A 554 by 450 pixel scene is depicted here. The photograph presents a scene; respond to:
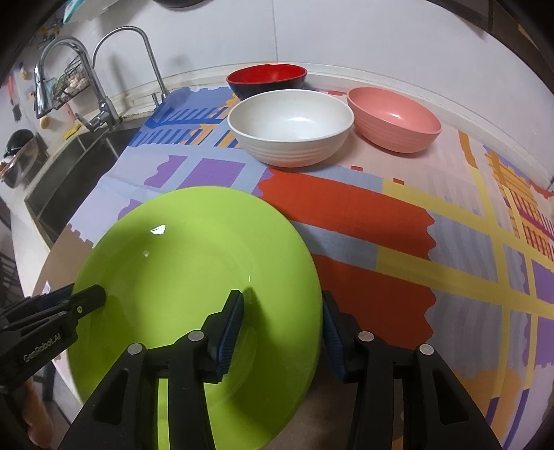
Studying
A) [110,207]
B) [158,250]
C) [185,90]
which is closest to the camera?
[158,250]

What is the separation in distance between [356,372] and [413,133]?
218mm

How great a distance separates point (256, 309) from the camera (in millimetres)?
116

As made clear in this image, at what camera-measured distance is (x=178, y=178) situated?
22.0 cm

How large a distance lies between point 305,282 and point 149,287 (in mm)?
121

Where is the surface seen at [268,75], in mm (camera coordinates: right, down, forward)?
(-19, -272, 279)

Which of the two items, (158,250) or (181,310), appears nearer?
(181,310)

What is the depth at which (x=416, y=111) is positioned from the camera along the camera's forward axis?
21.4 cm

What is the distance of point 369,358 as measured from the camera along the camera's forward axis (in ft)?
0.202

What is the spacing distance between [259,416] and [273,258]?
0.091 meters

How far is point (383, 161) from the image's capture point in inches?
8.47

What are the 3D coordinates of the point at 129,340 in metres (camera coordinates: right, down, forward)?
(-0.115, 0.078, 0.119)

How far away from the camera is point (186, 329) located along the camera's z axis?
12.3 centimetres

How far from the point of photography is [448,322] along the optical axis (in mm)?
121

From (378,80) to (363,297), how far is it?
357mm

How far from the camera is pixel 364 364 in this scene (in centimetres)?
6.4

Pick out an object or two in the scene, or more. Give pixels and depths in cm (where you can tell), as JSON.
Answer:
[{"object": "red-lined black bowl", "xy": [268, 80]}, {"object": "cream bowl", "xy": [291, 125], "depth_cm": 23.1}, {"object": "pink bowl", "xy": [395, 117], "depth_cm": 23.5}]

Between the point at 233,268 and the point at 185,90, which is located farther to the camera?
the point at 185,90
